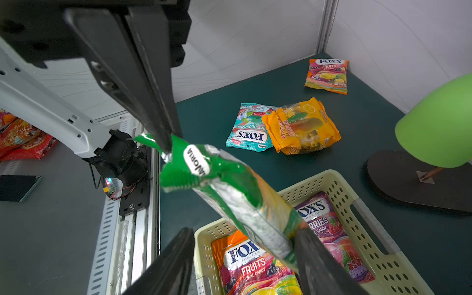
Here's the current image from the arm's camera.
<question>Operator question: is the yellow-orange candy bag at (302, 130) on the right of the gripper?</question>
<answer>Yes</answer>
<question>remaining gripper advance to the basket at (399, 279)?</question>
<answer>0.081 meters</answer>
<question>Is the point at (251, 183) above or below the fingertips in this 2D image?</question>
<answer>Above</answer>
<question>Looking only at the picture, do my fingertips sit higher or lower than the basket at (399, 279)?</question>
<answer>Higher</answer>
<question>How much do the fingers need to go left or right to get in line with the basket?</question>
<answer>Right by 0.243 meters</answer>
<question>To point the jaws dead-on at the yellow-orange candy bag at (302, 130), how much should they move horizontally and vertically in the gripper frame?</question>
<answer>Right by 0.157 meters / down by 0.077 meters</answer>
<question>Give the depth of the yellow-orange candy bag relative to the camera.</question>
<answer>0.435 meters</answer>
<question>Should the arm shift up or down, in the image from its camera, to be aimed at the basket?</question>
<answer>Down</answer>
